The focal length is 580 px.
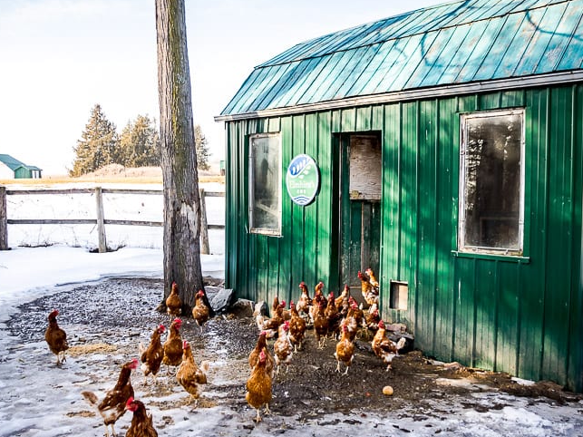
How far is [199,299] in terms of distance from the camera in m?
8.51

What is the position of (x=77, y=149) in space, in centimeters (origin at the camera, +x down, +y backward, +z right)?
(-759, -6212, -2338)

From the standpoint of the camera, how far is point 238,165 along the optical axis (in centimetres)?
972

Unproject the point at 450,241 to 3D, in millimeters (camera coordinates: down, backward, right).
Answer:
(267, -6750, 1820)

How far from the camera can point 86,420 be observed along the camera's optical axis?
499cm

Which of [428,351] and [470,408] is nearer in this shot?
[470,408]

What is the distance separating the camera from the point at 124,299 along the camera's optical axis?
10.3 metres

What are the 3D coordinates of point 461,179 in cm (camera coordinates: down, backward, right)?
(-44, -669, 192)

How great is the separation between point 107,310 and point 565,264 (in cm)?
691

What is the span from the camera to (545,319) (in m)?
5.96

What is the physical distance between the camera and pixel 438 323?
22.6 ft

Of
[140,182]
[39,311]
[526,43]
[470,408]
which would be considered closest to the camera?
[470,408]

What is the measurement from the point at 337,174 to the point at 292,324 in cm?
245

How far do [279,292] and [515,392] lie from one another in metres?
4.07

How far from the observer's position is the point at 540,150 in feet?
19.7

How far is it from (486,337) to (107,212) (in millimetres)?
21728

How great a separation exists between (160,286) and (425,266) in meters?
6.23

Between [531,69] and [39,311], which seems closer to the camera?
[531,69]

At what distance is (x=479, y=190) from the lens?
259 inches

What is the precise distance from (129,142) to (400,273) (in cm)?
5787

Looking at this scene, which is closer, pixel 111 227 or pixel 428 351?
pixel 428 351

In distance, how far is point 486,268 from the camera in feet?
21.1

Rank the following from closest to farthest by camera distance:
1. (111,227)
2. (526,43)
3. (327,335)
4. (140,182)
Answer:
(526,43), (327,335), (111,227), (140,182)
